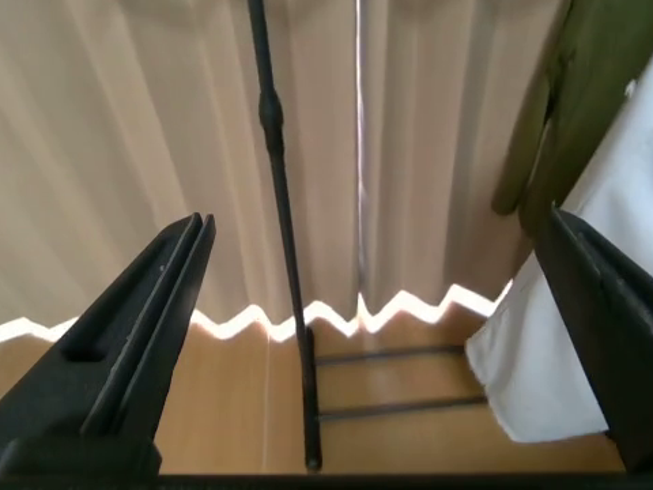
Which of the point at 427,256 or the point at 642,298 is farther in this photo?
the point at 427,256

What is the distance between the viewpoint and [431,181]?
104.5 centimetres

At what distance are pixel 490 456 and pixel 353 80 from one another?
0.927 m

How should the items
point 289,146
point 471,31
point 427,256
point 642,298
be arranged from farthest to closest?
point 427,256, point 289,146, point 471,31, point 642,298

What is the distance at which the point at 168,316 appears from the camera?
13.3cm

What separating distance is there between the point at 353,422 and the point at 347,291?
1.163 feet

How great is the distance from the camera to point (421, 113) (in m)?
0.938

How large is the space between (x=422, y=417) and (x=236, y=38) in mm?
974

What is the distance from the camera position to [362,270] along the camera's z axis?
1.226 meters

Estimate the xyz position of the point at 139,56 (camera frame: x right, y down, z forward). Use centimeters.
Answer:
(-32.7, -33.1, 79.5)

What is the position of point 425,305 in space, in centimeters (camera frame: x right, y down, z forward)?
(30.4, 18.5, 136.0)

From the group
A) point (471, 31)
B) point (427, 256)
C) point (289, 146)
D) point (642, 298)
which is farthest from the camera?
point (427, 256)

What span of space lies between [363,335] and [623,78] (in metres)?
0.914

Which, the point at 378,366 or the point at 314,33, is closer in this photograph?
the point at 314,33

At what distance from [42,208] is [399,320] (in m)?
0.980

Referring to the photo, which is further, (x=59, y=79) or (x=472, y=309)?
(x=472, y=309)

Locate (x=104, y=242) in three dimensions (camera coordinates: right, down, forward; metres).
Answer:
(-0.555, -0.005, 1.140)

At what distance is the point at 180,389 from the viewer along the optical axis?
1255 millimetres

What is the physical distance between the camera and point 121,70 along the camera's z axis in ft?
2.732

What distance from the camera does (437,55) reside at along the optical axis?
84.4cm

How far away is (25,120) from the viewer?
0.891 metres

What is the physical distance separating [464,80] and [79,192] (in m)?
0.861

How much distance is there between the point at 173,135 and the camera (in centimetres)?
91.5
